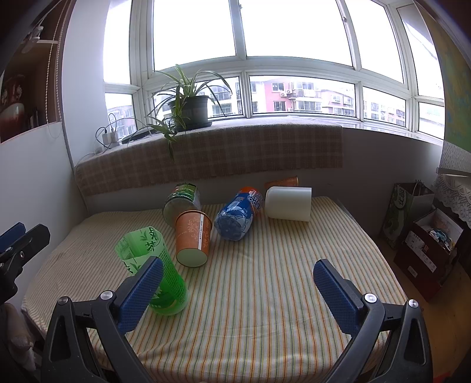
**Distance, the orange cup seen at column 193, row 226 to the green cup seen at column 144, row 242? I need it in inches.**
4.0 in

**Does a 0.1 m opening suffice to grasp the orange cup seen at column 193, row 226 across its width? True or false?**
true

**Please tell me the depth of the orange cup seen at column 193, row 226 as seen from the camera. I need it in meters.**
0.300 m

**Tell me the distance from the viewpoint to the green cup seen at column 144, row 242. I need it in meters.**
0.213 m

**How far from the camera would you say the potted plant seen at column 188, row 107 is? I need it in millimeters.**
533 mm

